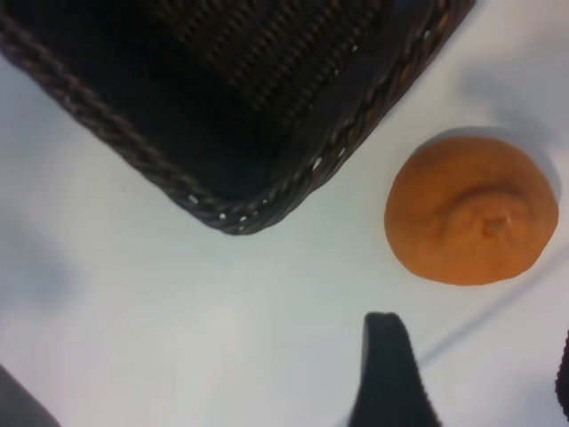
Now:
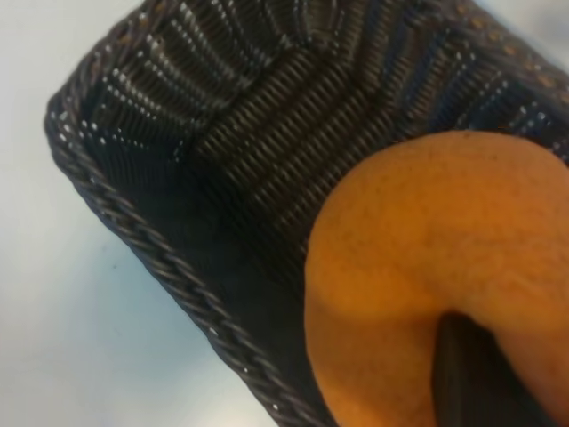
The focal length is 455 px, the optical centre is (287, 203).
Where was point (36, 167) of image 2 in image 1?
out of view
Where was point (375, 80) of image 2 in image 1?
out of view
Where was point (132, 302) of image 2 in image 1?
out of view
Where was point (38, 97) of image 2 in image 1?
out of view
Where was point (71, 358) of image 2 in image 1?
out of view
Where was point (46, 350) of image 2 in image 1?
out of view
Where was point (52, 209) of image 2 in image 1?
out of view
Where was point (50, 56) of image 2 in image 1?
out of view
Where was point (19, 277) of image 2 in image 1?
out of view
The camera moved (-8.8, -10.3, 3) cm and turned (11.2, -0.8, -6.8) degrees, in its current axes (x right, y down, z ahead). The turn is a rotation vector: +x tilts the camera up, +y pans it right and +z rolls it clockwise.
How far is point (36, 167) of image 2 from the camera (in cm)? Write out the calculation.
Same point in image 1: out of view, so can't triangulate
Depth by eye ≈ 30.3 cm
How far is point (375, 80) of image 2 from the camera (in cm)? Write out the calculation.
Same point in image 1: out of view, so can't triangulate
Depth by eye ≈ 30.0 cm
